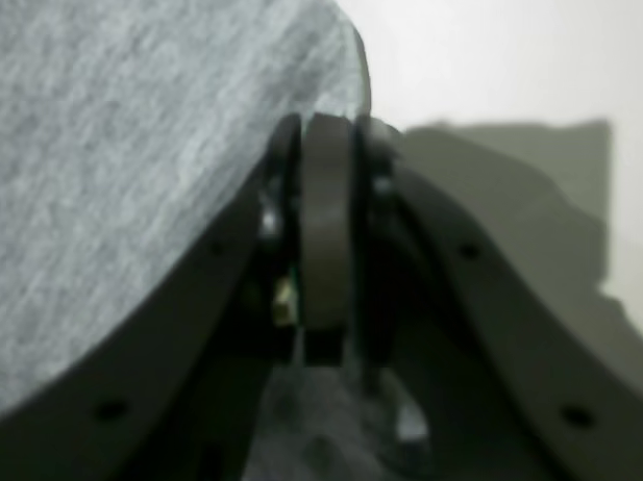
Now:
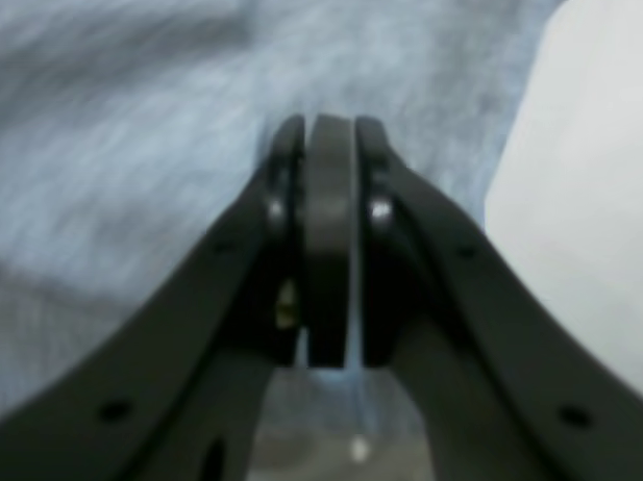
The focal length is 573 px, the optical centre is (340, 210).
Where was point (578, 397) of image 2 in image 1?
on the gripper
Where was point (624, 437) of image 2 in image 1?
on the gripper
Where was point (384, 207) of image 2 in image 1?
moved
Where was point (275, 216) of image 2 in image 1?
on the gripper
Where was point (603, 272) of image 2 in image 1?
out of view
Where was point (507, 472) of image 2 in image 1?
on the gripper
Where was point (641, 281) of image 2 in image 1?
out of view
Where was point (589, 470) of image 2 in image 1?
on the gripper
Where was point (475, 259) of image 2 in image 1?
on the gripper
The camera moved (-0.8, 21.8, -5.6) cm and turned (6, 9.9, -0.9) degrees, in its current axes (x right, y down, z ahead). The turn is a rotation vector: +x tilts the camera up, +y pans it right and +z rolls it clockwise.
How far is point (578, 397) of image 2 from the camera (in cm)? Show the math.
In image 1: it moves with the camera, so can't triangulate
Depth by eye ≈ 5.9 cm
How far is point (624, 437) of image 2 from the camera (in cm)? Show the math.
In image 1: it moves with the camera, so can't triangulate
Depth by eye ≈ 5.4 cm
